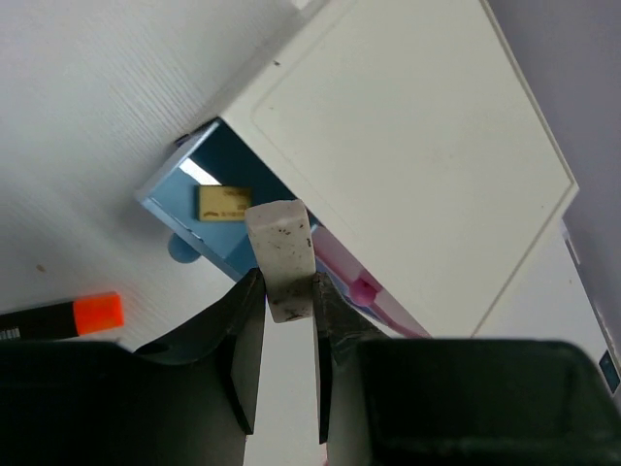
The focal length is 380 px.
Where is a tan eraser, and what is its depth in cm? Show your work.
Position in the image: (224, 203)
Endpoints: (197, 203), (250, 203)
Apparent size = 250 - 197 = 53 px
Actual size ~ 3.3 cm
Depth = focal length * actual size / apparent size = 380 * 3.3 / 53 = 23.7 cm
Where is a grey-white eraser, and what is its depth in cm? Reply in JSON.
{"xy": [280, 258], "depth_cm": 13.6}
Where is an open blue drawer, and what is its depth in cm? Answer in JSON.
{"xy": [189, 233], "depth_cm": 21.0}
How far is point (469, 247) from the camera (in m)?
0.25
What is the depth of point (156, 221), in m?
0.31
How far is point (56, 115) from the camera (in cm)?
27.2
